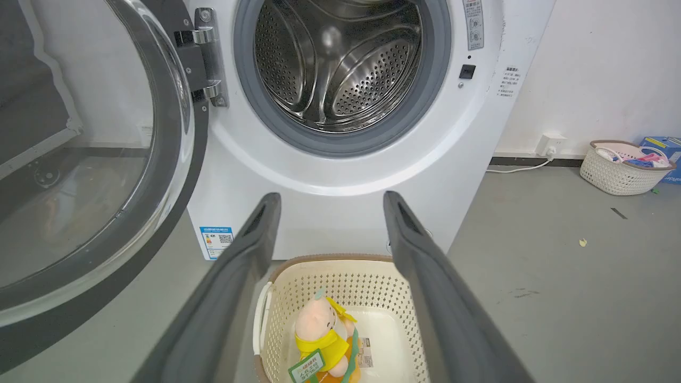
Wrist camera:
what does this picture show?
a gripper reaching toward an open white front-loading washing machine, with a basket holding a soft toy on the floor in front of it.
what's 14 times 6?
84
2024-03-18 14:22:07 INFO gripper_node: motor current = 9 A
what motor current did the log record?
9 A
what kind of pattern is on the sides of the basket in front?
rows of small holes
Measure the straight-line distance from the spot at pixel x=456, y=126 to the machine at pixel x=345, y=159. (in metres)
0.213
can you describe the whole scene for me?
a white front-loading washer stands with its round glass door swung open to the left, showing an empty-looking metal drum. below it on the grey floor is a cream basket with a plush toy in yellow clothes, and two dark gripper fingers reach in from the bottom. off to the right, another light basket sits by the wall near a plug and a blue box.
